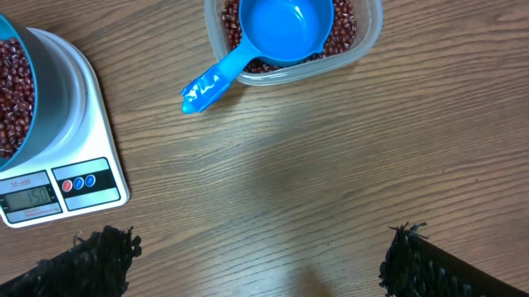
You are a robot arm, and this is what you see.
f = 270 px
| lateral and vertical gripper move to the tub at (369,37) | right by 9.7 centimeters, up by 6.1 centimeters |
| viewer distance to the tub at (369,37) | 24.6 centimeters |
| nearer jaws the display at (30,200) vs the scoop at (284,24) | the scoop |
